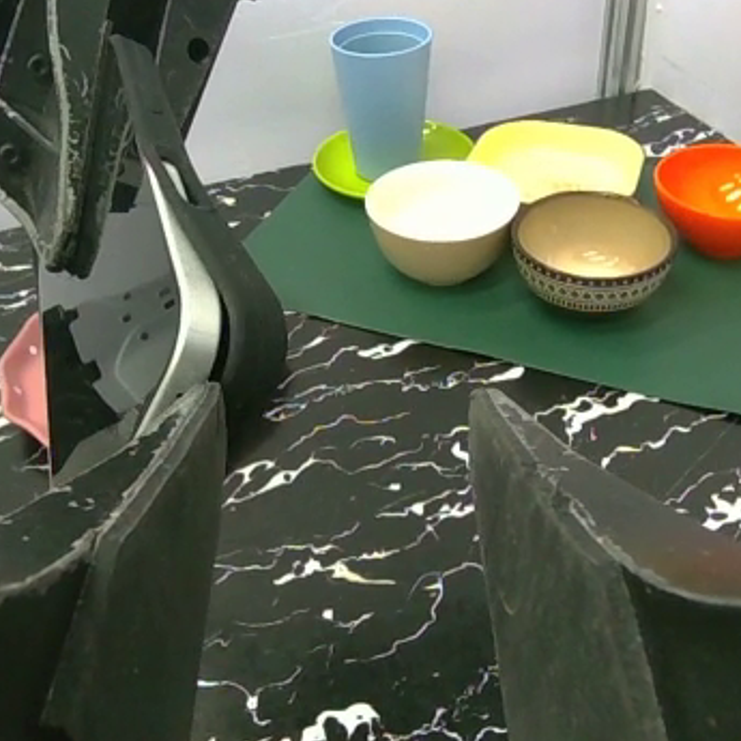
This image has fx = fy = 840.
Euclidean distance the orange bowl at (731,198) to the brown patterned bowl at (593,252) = 13.6 centimeters.
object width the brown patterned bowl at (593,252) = 10.7 centimeters.
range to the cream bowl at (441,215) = 66.6 centimeters.
